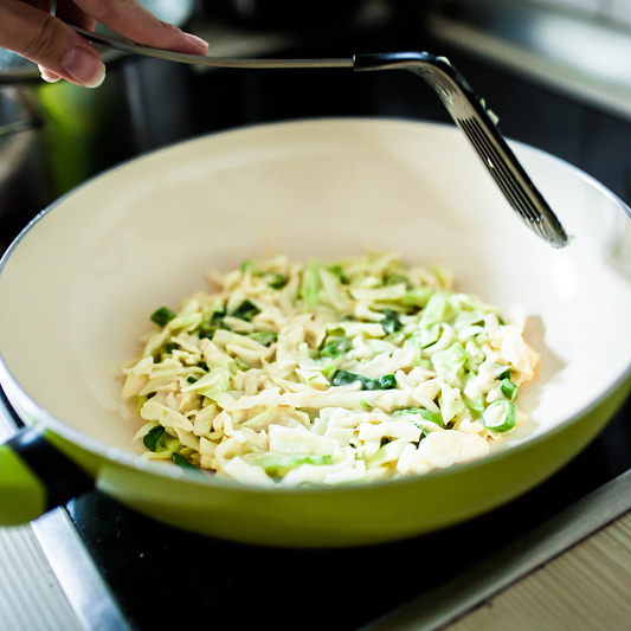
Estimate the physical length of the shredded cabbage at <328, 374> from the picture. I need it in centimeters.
19.3
